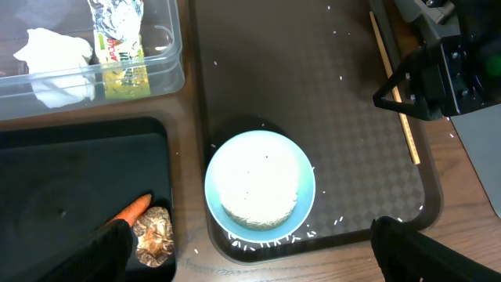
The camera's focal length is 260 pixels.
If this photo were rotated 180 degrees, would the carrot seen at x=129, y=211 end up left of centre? No.
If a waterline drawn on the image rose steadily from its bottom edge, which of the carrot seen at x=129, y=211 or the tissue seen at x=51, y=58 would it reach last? The tissue.
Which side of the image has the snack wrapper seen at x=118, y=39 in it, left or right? Left.
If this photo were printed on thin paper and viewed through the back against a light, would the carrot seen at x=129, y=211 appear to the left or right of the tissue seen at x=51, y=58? Left.
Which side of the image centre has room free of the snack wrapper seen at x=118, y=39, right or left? Right.
